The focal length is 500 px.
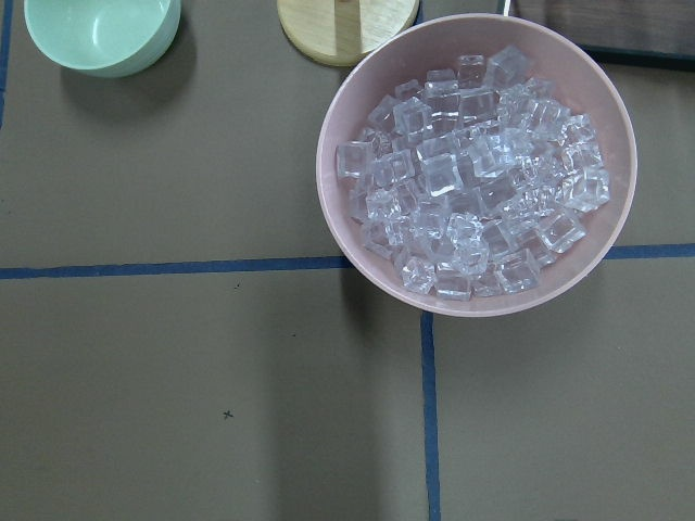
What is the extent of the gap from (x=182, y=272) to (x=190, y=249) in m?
0.022

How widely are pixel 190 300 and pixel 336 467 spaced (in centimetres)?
18.5

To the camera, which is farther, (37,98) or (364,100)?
(37,98)

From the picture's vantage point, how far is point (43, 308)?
1.476 feet

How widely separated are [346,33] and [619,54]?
0.746ft

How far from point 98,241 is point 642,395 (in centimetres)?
47.0

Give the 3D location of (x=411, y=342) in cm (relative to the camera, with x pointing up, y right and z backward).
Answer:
(-6.8, 5.0, -40.7)

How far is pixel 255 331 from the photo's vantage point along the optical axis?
424 millimetres

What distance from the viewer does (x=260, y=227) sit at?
17.15 inches

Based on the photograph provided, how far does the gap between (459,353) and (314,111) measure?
242 millimetres

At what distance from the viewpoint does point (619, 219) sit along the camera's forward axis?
312 millimetres

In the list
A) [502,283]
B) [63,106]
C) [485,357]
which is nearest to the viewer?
[502,283]

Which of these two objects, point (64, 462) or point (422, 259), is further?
point (64, 462)

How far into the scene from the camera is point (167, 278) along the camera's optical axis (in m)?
0.440

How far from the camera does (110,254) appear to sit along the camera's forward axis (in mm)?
449

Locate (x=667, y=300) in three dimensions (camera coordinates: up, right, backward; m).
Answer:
(-0.032, 0.247, -0.388)

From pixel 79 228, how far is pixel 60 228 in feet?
0.064

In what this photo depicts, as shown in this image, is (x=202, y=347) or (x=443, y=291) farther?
(x=202, y=347)

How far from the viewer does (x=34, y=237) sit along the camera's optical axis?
0.461 m

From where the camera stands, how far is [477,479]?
388mm

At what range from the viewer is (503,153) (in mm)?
351

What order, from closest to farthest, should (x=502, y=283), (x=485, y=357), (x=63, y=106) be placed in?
(x=502, y=283)
(x=485, y=357)
(x=63, y=106)

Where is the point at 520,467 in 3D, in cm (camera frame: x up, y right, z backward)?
(-16.0, 13.2, -38.5)
